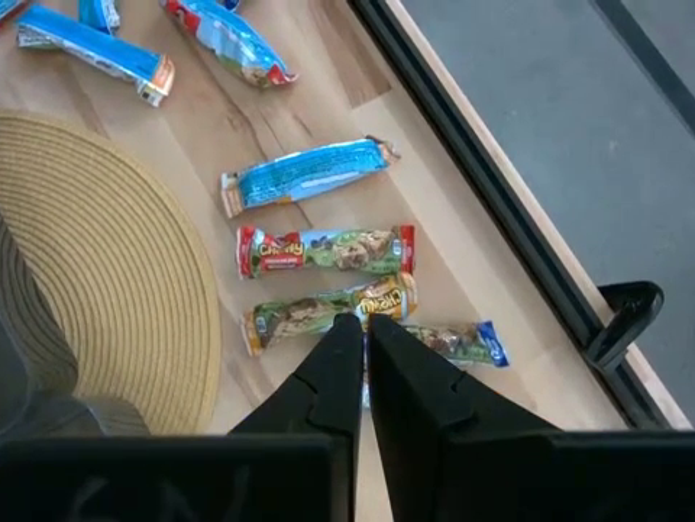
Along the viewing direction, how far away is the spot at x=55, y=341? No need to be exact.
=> 0.31 m
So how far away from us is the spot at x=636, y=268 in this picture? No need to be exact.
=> 1.30 m
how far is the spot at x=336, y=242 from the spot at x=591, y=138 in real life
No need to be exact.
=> 1.27 m
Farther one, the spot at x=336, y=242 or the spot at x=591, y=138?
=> the spot at x=591, y=138
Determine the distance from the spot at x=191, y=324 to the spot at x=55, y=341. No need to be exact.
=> 0.09 m
